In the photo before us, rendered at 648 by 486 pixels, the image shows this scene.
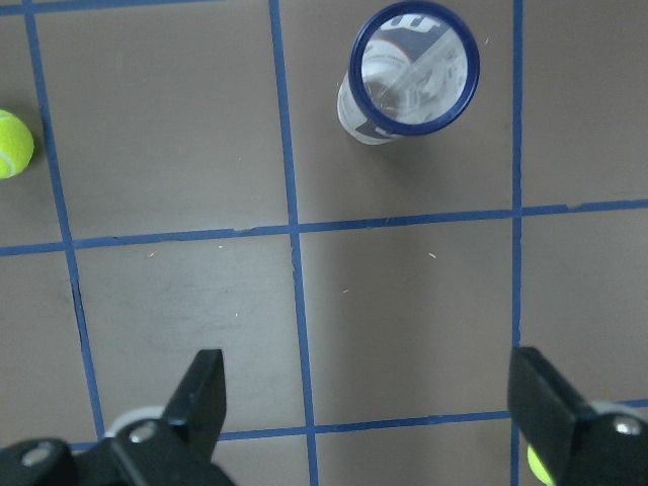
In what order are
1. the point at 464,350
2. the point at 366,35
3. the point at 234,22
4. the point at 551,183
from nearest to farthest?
the point at 366,35 → the point at 234,22 → the point at 551,183 → the point at 464,350

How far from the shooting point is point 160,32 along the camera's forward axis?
46.9cm

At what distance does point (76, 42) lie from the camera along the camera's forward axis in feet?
1.536

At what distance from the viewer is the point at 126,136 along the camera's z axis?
0.487 meters

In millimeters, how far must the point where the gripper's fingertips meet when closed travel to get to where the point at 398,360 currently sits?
399

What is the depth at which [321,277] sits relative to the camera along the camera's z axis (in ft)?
1.707

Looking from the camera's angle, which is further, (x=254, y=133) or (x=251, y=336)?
(x=251, y=336)

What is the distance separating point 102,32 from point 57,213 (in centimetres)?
19.1

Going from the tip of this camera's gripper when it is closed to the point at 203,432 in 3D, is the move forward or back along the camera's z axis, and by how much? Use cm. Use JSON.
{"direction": "back", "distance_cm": 3.9}

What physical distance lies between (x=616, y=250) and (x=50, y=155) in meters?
0.615

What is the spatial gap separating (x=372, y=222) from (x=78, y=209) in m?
0.311

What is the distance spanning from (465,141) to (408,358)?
249 millimetres

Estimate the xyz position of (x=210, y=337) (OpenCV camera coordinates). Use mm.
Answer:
(-137, 108, 530)

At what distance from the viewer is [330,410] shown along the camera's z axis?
551 mm

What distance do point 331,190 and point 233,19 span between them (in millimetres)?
195

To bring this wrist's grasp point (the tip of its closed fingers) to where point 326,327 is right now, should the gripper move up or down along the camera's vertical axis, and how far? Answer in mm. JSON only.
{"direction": "down", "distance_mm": 58}

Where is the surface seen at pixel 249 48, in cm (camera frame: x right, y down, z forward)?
(-8.3, -19.4, 47.4)

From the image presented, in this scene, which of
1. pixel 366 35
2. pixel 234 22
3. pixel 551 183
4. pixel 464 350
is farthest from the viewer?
pixel 464 350

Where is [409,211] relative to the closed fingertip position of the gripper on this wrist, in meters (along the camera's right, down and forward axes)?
(0.072, -0.071, 0.350)

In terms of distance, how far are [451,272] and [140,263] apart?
33.9cm

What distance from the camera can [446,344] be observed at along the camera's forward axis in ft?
1.766

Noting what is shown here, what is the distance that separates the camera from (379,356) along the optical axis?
0.539 metres

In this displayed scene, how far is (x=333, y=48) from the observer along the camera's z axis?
0.476m

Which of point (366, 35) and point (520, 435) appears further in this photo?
point (520, 435)

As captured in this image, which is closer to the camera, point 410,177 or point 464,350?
point 410,177

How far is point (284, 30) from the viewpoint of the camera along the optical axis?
47.1 centimetres

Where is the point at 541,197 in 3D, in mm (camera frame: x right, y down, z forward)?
(225, -47, 510)
